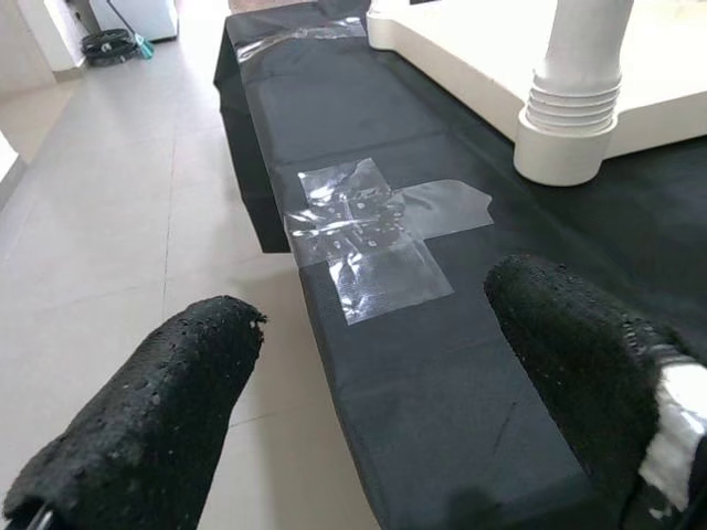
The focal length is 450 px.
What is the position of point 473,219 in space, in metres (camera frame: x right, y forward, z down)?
(0.066, 0.260, -0.026)

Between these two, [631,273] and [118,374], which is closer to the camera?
[118,374]

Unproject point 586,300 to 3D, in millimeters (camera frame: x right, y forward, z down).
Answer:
(37, 73, 6)

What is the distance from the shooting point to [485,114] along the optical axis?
1.168 ft

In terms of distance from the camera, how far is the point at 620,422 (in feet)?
0.207

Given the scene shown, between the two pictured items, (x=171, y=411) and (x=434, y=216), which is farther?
(x=434, y=216)

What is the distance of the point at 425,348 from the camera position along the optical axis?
0.193 meters

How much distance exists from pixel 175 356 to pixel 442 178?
25.1 centimetres

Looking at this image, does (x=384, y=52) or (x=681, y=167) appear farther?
(x=384, y=52)

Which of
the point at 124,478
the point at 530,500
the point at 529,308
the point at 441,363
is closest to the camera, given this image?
the point at 124,478

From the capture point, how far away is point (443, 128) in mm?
354

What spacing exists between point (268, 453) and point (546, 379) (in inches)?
36.88

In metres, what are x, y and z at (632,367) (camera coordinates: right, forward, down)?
(0.037, 0.060, 0.014)

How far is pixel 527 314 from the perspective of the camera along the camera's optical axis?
0.275 feet

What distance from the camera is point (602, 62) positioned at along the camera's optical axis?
9.29 inches

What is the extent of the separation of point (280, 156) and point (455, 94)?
16.7 cm

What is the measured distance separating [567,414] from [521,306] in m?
0.020

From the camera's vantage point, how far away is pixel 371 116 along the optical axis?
0.380 m

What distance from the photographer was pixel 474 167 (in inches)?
12.03

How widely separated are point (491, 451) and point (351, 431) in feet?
0.168

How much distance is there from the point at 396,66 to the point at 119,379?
18.32 inches

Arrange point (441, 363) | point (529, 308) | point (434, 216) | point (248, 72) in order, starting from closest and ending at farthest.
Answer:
point (529, 308) → point (441, 363) → point (434, 216) → point (248, 72)

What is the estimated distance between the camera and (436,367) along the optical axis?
0.186 metres
